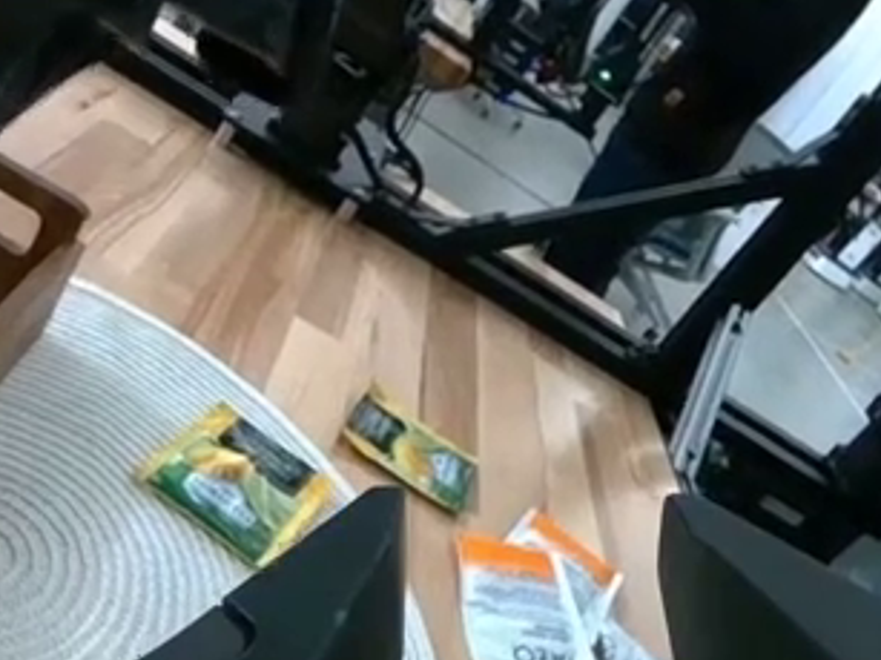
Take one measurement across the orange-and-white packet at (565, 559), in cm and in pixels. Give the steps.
True span ≈ 6.9 cm
Endpoints: (526, 515), (609, 609)
Span in pixels = √((609 − 526)² + (609 − 515)²) = 125 px
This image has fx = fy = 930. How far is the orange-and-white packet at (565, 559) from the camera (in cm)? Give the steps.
Distance = focal length × true span / span in pixels = 930 × 6.9 / 125 = 51.3 cm
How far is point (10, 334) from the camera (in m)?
0.339
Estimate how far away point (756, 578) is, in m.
0.082
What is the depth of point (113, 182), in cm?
55.2
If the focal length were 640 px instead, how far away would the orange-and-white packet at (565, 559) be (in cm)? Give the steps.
Distance = focal length × true span / span in pixels = 640 × 6.9 / 125 = 35.3 cm
